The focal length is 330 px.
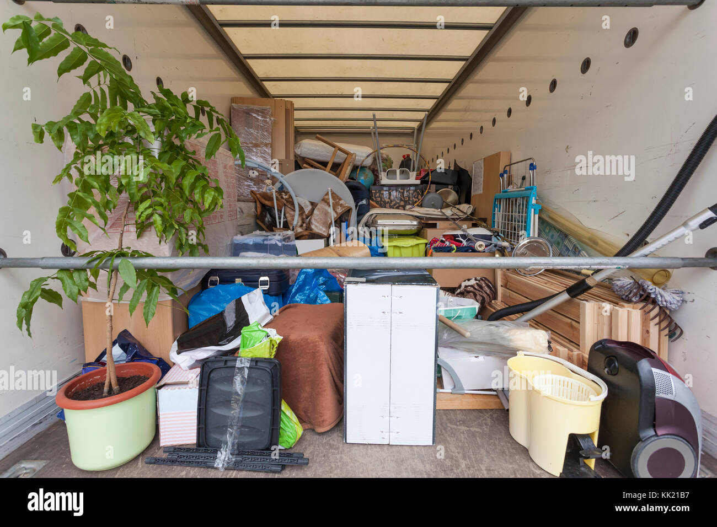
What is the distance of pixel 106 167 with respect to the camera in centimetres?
121

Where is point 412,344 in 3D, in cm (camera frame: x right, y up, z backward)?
(22, -33, -137)

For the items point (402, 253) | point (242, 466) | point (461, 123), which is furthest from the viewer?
point (461, 123)

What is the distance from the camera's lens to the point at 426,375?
54.4 inches

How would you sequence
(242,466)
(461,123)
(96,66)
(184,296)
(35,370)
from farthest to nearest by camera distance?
(461,123)
(184,296)
(35,370)
(242,466)
(96,66)

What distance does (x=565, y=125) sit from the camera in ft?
7.92

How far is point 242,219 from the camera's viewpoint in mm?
3557

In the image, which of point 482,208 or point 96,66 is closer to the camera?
point 96,66

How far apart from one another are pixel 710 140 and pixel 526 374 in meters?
1.20

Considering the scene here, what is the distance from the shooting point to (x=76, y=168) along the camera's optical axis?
120 centimetres

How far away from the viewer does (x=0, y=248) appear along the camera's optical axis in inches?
55.2

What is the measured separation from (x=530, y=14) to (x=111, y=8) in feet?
10.2

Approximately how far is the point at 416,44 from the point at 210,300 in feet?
10.5

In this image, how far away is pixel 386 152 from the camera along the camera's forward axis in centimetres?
644

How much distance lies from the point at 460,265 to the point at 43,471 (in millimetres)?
1784

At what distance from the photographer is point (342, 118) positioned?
5531mm

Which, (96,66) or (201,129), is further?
(201,129)

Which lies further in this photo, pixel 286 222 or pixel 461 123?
pixel 461 123

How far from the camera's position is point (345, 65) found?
3820mm

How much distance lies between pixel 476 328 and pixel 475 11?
279 cm

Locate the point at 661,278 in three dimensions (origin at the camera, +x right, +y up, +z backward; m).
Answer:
(1.47, -0.07, -1.62)

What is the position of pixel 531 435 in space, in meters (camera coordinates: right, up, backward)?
(0.68, -0.68, -1.32)

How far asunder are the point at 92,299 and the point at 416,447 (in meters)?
1.74
